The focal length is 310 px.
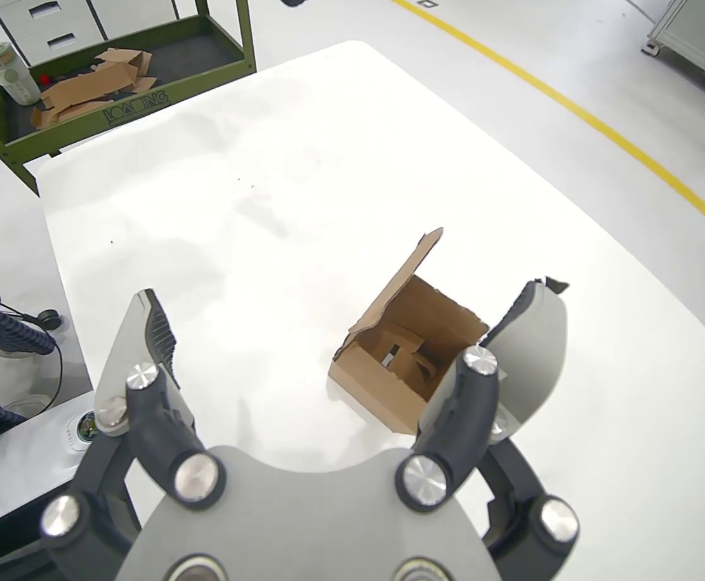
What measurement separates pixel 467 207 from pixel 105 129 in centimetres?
81.9

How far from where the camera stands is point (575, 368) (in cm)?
33.0

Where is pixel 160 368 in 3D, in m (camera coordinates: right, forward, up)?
(-0.052, 0.079, -0.021)

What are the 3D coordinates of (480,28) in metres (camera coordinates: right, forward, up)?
(0.777, 1.699, 1.569)

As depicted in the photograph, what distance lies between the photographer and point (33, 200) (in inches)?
38.32

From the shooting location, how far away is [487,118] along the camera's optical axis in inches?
54.87

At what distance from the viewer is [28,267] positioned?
872mm

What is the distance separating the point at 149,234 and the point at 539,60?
220.9cm

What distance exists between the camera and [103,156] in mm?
380

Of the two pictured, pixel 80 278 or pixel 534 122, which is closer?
pixel 80 278

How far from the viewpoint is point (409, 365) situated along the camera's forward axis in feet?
0.935

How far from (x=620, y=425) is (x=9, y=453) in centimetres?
85.5

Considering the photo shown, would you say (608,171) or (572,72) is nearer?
(608,171)

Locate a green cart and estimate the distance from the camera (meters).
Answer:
(207,31), 0.817 meters

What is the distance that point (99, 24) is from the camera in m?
1.029

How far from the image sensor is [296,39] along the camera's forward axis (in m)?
1.499

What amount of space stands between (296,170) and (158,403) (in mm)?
378

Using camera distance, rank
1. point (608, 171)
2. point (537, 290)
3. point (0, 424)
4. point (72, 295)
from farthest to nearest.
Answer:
point (608, 171), point (0, 424), point (72, 295), point (537, 290)
